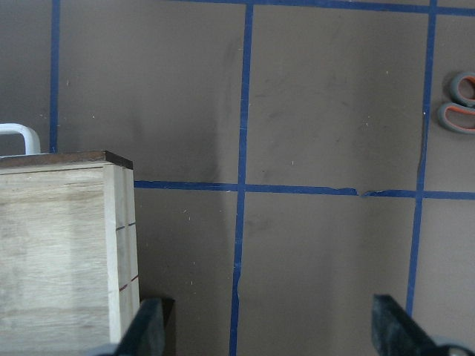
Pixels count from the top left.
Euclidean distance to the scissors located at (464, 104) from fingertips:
43.1 centimetres
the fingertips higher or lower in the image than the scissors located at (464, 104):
lower
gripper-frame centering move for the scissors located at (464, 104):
27.9 centimetres right / 12.5 centimetres up
